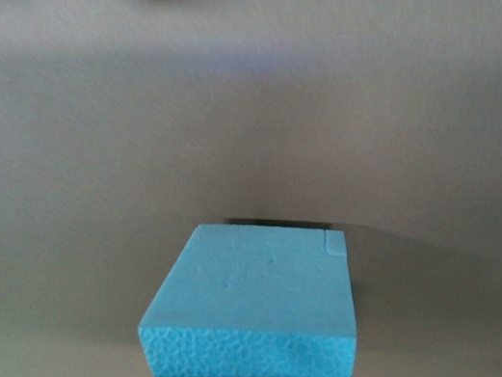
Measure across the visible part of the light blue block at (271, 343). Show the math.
True size ≈ 5.8 cm
Edges: (140, 336), (355, 349)
Apparent size = √((355 - 140)² + (349 - 336)²) = 215 px
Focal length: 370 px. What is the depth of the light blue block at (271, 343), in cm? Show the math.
Distance from the camera = focal length · true size / apparent size = 370 · 5.8 / 215 = 10.0 cm
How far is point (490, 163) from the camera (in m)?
0.140
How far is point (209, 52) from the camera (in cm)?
12.9
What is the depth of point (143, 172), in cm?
15.3
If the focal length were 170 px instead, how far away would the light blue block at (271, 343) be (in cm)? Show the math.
Distance from the camera = focal length · true size / apparent size = 170 · 5.8 / 215 = 4.6 cm
